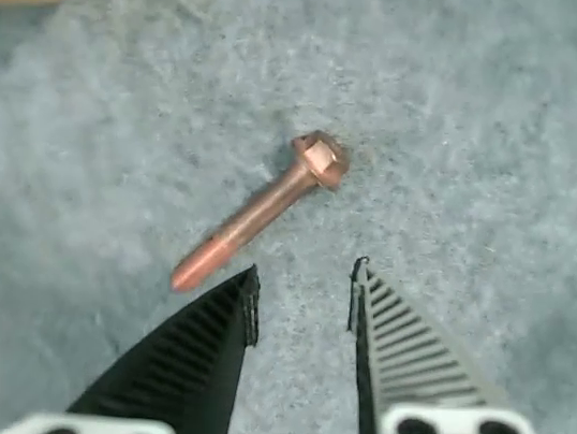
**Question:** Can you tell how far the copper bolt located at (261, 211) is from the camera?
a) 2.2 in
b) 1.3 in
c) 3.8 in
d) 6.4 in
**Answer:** d

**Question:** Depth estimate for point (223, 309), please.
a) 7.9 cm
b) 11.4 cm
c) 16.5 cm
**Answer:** b

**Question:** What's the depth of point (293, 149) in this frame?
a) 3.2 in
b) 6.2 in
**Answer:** b

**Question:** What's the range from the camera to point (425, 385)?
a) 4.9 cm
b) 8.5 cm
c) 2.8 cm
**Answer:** b

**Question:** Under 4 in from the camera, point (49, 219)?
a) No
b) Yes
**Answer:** a

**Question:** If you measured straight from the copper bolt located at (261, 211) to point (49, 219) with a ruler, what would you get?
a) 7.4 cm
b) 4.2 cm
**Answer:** a

